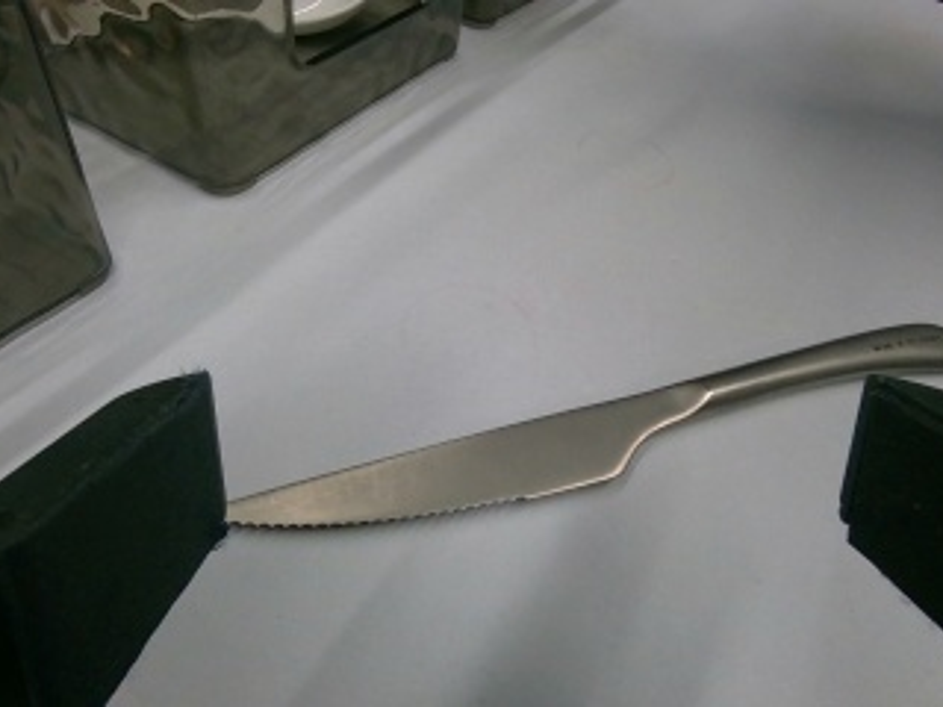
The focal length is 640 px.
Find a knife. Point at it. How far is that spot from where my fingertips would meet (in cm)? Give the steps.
Where the fingertips would meet: at (529, 396), depth ≈ 11.4 cm
Knife: at (587, 449), depth ≈ 16.8 cm
Ahead = object depth − fingertip depth = 16.8 − 11.4 = 5.4 cm
Right of the fingertips ≈ 2.0 cm
Down from the fingertips ≈ 1.8 cm
Total distance = √(ahead² + right² + down²) = √(5.4² + 2.0² + 1.8²) = 6.0 cm
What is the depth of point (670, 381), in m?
0.19
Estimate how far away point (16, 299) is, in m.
0.16
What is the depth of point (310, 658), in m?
0.13
